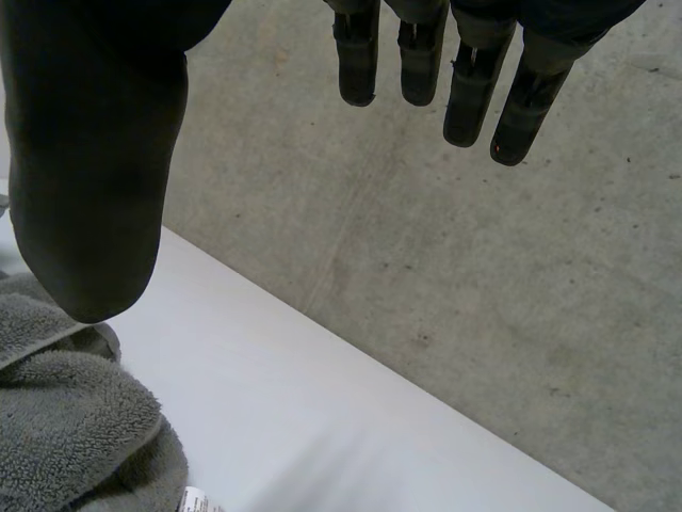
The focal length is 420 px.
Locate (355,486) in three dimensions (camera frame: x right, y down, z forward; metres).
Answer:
(0.018, 0.236, 0.420)

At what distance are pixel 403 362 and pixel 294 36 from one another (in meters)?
0.614

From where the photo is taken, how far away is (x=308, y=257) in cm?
76.9

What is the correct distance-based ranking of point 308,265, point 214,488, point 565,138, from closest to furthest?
point 214,488 → point 565,138 → point 308,265

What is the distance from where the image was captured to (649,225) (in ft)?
1.866

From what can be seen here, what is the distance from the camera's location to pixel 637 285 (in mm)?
576

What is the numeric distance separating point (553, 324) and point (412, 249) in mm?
238

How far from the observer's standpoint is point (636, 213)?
1.883 ft

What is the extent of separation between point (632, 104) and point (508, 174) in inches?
7.11

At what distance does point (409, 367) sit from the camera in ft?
2.302

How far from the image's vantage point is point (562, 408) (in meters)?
0.616

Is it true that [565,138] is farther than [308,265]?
No

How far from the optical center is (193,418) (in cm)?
41.5

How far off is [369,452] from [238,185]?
55.0cm

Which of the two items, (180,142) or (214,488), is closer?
(214,488)

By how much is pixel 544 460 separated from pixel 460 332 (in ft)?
0.727

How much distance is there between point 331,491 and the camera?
1.319ft

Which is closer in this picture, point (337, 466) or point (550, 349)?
point (337, 466)

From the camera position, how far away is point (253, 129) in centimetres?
80.7

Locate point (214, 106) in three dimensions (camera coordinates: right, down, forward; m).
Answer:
(-0.247, -0.294, 0.842)

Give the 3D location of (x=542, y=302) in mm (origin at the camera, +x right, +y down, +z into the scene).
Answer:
(306, 74, 622)

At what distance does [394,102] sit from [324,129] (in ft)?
0.435

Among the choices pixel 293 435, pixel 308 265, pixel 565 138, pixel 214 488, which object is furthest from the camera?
pixel 308 265
